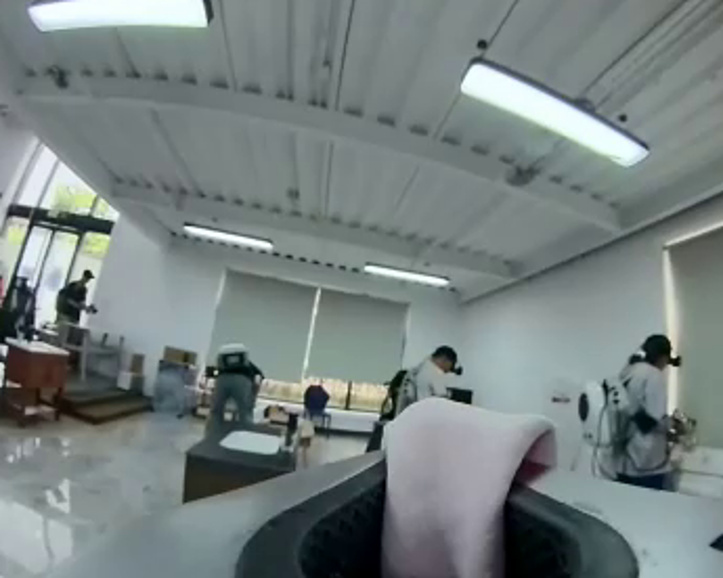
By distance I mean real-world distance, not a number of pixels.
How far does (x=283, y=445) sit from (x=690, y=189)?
3372 mm

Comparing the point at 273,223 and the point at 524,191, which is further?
the point at 273,223

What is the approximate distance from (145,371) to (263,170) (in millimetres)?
3659

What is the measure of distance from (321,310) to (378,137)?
322.1 cm

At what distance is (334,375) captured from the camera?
473.7 centimetres

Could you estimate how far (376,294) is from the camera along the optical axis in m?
5.074

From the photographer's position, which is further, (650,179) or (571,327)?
(571,327)

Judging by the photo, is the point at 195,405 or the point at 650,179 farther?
the point at 195,405

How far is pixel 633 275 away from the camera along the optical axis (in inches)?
95.15

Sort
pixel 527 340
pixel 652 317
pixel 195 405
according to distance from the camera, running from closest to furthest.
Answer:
pixel 652 317
pixel 527 340
pixel 195 405

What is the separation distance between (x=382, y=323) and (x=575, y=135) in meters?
3.951

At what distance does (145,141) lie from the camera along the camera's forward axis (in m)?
2.789

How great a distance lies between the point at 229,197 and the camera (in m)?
3.753

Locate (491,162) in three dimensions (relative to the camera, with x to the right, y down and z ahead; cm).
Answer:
(95.4, -97.5, 219.0)

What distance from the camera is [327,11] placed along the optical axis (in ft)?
4.575

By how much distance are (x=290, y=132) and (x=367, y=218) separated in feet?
4.807

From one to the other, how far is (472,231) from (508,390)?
7.648 feet

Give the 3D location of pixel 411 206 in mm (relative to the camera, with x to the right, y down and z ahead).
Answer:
(507, -866, 3236)

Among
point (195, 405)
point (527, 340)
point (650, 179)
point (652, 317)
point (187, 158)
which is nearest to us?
point (650, 179)

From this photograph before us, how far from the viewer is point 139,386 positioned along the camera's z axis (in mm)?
4510

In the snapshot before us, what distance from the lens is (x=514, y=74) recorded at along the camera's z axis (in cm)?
120.0

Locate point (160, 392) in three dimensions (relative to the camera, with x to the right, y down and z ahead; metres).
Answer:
(-3.109, 1.536, 4.510)

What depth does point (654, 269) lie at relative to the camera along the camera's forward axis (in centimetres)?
219.2
